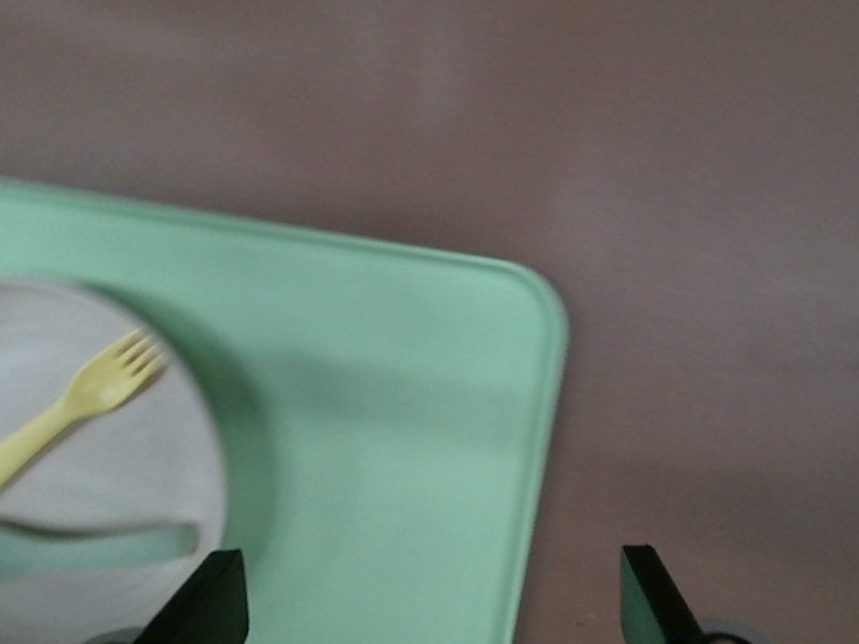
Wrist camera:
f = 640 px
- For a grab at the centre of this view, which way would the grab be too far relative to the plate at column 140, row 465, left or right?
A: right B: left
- A: right
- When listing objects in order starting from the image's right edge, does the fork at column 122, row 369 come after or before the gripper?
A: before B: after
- B: after
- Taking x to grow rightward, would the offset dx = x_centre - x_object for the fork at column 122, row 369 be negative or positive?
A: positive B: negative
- A: positive
